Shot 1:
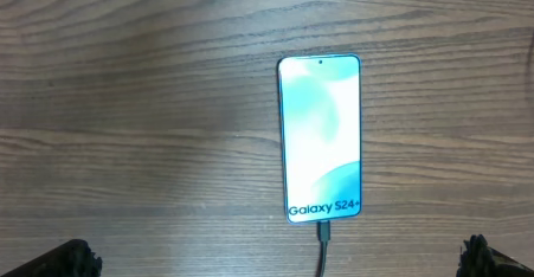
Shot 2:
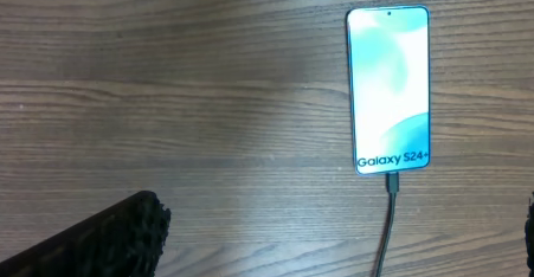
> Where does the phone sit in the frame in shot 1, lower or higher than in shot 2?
Lower
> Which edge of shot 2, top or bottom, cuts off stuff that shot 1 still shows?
Top
